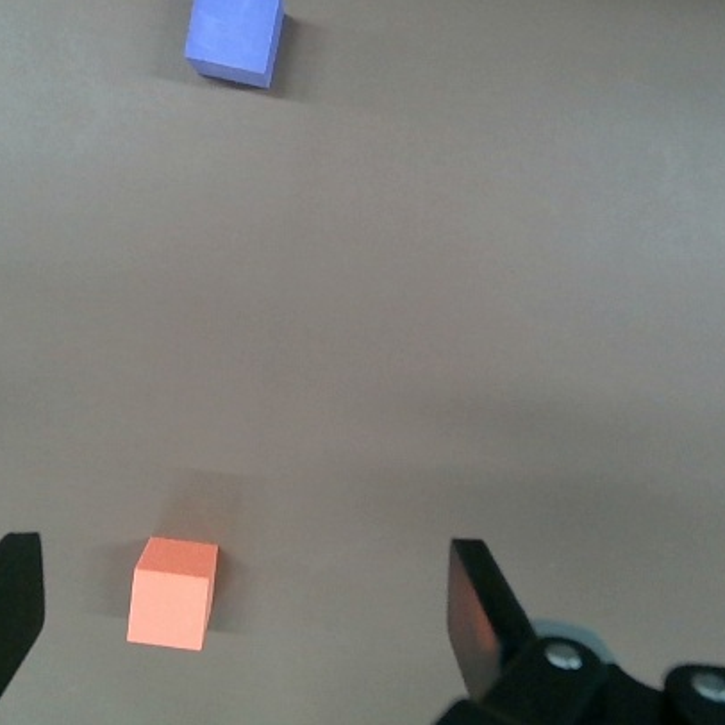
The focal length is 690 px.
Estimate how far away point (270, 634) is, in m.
0.617
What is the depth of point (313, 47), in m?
0.552
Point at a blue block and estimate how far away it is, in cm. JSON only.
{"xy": [234, 20], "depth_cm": 49.4}
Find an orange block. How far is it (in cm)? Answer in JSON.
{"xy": [172, 595], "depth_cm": 55.2}
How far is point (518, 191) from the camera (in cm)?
56.6
